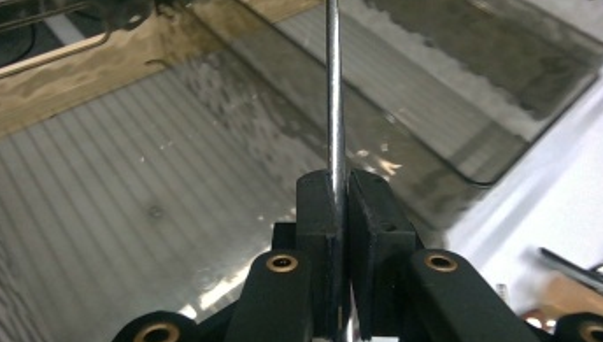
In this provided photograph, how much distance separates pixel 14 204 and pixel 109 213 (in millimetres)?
55

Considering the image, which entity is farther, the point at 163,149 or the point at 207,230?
the point at 163,149

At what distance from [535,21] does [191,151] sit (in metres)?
0.27

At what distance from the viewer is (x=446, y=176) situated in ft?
0.61

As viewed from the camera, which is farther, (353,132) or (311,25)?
(311,25)

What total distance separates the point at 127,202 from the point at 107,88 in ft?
0.34

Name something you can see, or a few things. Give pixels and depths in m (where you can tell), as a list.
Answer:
- metal chopstick [333, 90]
- ribbed bin floor [107, 211]: 0.229 m

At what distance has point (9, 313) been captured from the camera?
15.8 centimetres

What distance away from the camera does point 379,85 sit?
0.33m

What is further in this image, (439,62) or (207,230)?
(439,62)

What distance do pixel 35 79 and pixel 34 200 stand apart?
87 millimetres

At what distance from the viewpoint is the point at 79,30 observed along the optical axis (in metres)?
0.26

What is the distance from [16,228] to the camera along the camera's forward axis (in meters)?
0.22

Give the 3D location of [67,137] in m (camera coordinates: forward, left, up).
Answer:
(0.256, 0.158, 0.022)

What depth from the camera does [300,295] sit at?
0.205ft

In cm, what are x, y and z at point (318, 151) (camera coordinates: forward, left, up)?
(20.0, -0.9, 1.0)

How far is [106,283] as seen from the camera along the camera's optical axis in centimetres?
20.5

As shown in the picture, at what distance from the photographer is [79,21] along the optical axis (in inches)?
9.92
